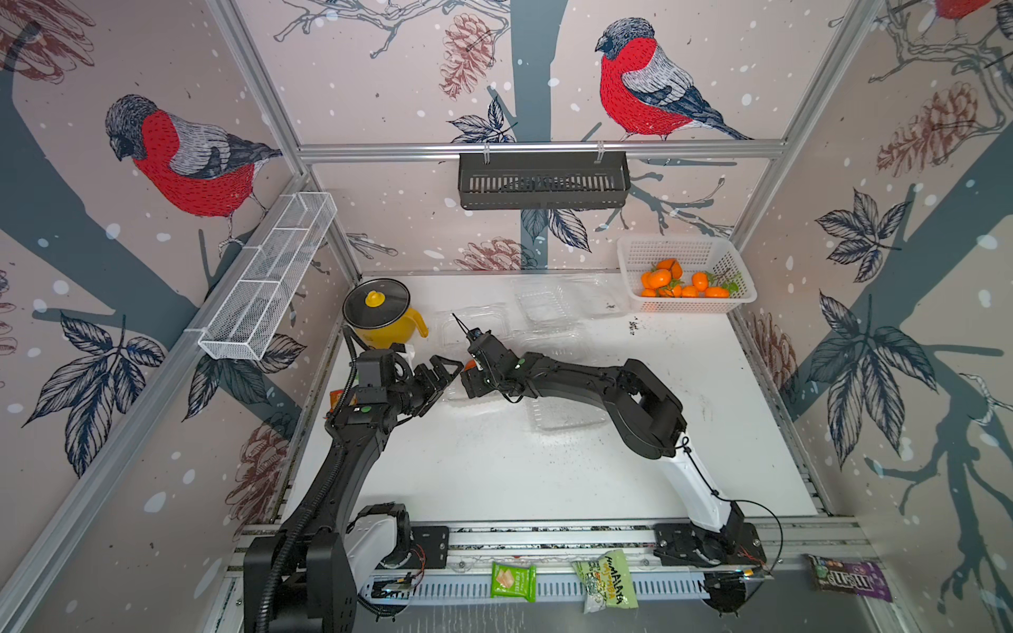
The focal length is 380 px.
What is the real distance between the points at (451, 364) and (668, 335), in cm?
62.5
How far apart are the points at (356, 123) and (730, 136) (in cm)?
91.2
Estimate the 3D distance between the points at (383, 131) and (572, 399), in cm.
76.1
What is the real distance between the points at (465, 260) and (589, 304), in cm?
42.1
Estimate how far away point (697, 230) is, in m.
1.169
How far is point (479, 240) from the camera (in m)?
1.195
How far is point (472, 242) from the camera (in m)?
1.206
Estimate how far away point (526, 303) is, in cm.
113.9
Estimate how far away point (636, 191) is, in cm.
107.0
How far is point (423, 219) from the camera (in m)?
1.131
